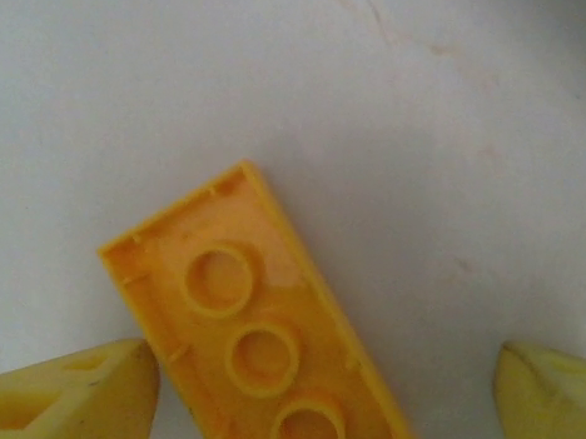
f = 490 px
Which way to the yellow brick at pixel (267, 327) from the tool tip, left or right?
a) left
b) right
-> a
